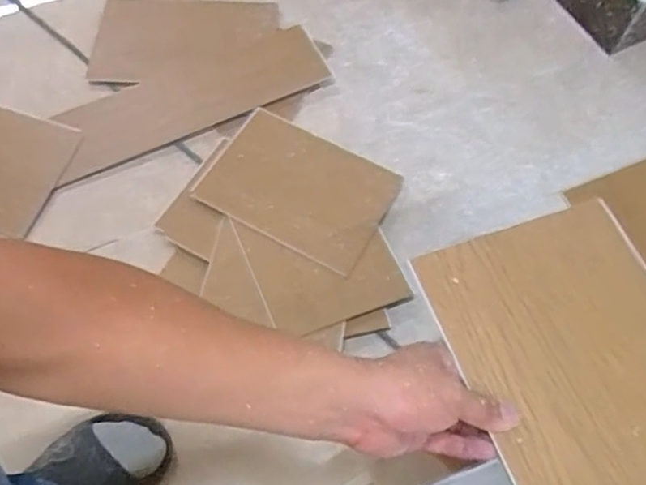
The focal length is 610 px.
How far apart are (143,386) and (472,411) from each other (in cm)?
22.6

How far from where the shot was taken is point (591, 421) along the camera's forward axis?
457 millimetres

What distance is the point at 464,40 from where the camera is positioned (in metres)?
1.02

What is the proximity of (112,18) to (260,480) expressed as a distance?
794 millimetres

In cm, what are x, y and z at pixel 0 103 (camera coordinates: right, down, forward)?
(-50.9, -22.0, 93.0)

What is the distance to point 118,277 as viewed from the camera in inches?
14.34

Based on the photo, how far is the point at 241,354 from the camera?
0.38m

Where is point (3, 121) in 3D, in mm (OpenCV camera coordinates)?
(-494, -188, 912)

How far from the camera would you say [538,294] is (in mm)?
498

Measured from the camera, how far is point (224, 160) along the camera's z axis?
2.849 ft

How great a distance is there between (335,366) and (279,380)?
0.126ft

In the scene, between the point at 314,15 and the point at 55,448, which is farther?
the point at 314,15

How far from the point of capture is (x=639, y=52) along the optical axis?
3.369 ft

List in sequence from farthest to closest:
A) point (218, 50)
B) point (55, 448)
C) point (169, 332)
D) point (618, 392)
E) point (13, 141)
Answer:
point (218, 50), point (13, 141), point (55, 448), point (618, 392), point (169, 332)

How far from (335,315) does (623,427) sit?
378mm

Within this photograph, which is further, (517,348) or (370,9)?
(370,9)

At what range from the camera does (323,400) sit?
39.5 cm

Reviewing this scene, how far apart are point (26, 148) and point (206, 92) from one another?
0.28 metres

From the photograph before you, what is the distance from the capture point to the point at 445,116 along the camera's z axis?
0.95m

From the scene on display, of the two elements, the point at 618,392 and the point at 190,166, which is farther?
the point at 190,166

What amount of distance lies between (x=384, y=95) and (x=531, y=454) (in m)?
0.65

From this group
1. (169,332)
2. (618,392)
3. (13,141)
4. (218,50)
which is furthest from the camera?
(218,50)

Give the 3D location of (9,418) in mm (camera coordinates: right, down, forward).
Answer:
(-373, 209, 702)
